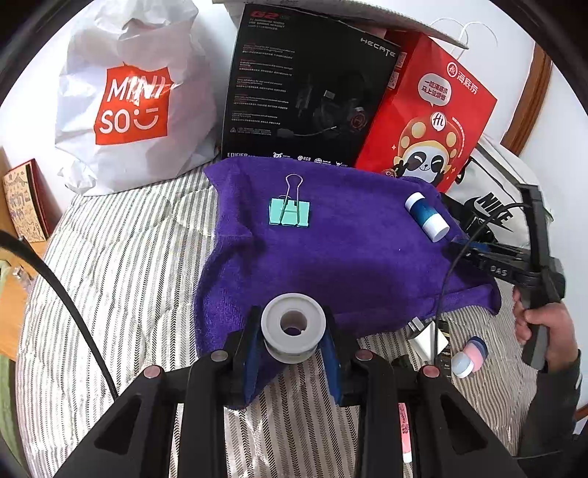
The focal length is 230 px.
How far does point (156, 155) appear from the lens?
0.201 metres

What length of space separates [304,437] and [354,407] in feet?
0.148

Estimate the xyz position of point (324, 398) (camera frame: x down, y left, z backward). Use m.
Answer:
(0.107, -0.026, -0.142)

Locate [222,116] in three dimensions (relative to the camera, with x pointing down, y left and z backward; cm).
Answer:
(-18.6, 9.1, -25.2)

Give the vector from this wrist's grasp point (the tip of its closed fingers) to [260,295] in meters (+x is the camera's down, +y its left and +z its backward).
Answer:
(-0.006, 0.020, -0.024)

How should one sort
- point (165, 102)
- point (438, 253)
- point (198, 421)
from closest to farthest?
point (198, 421)
point (165, 102)
point (438, 253)

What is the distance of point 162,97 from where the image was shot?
0.465 feet

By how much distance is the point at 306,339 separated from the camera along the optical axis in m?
0.091

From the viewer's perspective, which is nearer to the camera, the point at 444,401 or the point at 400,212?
the point at 444,401

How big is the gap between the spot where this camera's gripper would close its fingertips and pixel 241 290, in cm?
3.6

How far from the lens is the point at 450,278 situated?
0.807ft

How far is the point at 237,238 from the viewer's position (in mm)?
163

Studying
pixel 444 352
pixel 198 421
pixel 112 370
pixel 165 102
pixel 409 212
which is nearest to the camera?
pixel 198 421

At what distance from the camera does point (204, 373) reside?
0.218 ft

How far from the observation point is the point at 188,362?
13.8 cm

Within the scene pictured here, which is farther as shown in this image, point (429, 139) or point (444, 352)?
point (429, 139)

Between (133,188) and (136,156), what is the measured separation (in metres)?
0.062

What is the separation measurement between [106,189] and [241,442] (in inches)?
12.01

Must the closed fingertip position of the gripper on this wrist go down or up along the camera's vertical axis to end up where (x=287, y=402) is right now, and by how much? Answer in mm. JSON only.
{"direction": "down", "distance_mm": 70}

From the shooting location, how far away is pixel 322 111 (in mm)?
255

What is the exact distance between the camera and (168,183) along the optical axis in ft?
0.820

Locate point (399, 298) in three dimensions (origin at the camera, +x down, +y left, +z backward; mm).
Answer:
(45, -111, -208)

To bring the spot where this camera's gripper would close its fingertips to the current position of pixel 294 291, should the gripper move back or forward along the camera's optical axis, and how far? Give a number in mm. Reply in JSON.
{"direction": "forward", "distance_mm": 58}

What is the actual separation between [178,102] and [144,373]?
0.219 meters

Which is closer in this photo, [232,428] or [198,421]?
[198,421]

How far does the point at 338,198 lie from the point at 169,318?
0.799 feet

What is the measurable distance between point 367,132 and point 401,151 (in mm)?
63
